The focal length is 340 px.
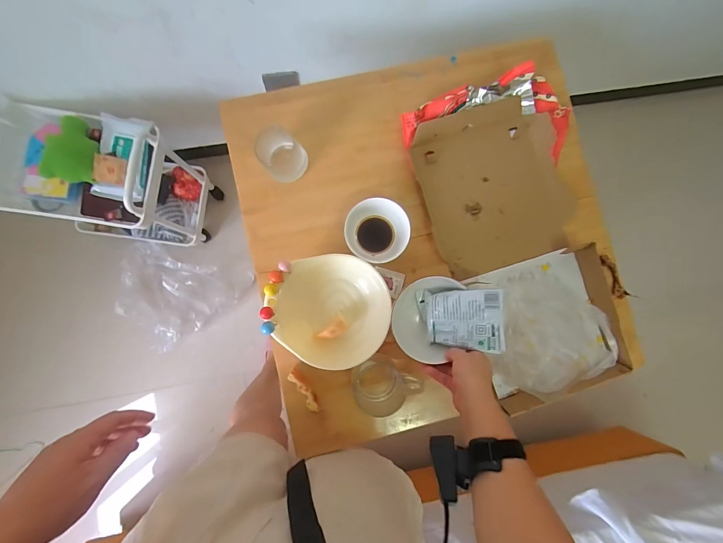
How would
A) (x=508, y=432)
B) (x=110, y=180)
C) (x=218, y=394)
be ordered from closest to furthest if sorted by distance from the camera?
(x=508, y=432) → (x=110, y=180) → (x=218, y=394)

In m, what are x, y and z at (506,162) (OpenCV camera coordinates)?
(0.278, -0.208, 0.643)

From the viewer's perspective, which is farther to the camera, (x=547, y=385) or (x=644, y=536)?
(x=644, y=536)

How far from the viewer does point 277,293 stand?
54.1 cm

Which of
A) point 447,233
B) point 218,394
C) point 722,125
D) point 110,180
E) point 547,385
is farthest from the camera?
point 722,125

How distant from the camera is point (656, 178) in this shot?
167.1cm

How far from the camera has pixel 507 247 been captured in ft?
2.15

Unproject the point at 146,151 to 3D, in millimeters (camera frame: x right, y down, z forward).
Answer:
(-504, -281, 789)

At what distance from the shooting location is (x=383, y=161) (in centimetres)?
64.3

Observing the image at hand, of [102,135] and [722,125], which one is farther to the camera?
[722,125]

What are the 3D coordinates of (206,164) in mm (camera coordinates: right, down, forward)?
(-515, -356, 1115)

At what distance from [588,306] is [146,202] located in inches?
37.96

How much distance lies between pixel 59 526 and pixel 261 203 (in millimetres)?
493

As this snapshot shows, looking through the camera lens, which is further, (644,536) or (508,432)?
(644,536)

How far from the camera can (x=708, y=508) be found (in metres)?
0.69

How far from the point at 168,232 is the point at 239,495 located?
850 mm

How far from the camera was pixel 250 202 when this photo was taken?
62.9 centimetres

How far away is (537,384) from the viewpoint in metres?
0.55

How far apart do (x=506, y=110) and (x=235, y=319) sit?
101.9cm

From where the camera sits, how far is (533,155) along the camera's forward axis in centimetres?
64.6

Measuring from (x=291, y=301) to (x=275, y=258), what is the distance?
0.11 m

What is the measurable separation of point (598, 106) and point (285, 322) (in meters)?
1.94

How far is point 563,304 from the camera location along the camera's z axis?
60.7 cm
